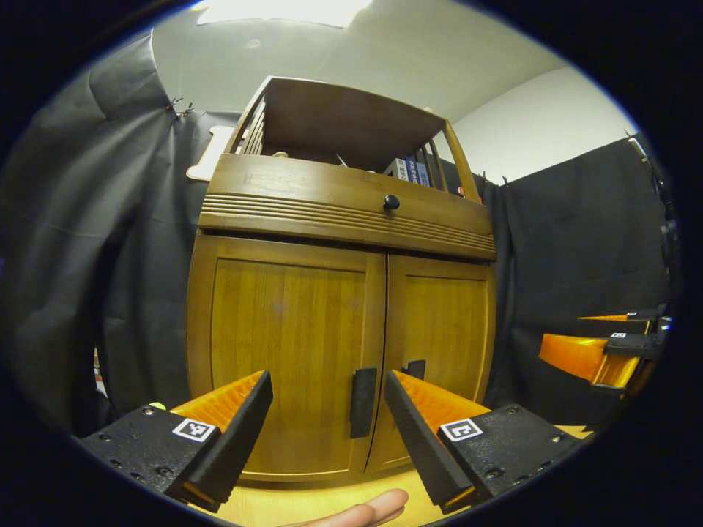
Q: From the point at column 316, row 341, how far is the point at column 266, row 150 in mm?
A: 718 millimetres
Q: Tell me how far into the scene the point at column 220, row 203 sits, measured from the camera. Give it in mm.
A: 256 millimetres
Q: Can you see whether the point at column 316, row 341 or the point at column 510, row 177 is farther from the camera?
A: the point at column 510, row 177
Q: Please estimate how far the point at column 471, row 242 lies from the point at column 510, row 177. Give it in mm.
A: 1253 millimetres
